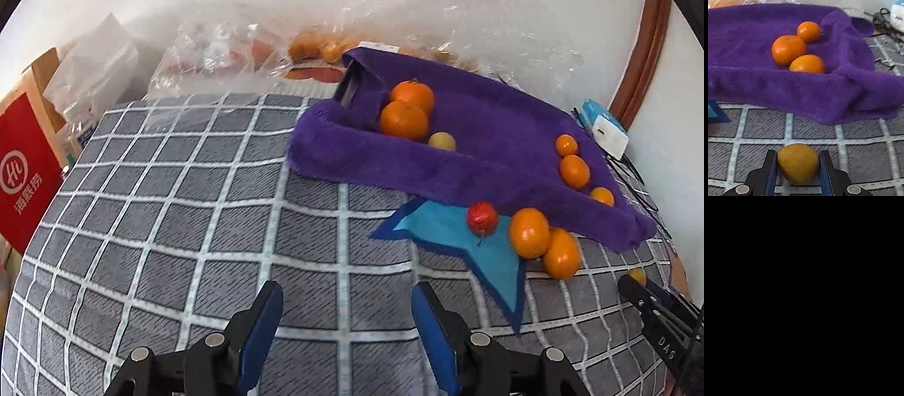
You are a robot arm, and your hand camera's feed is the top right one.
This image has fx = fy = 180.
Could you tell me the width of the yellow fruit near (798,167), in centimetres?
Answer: 2.5 centimeters
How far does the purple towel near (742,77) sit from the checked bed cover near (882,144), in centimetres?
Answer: 13.3 centimeters
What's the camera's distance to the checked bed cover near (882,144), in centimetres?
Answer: 13.6 centimeters
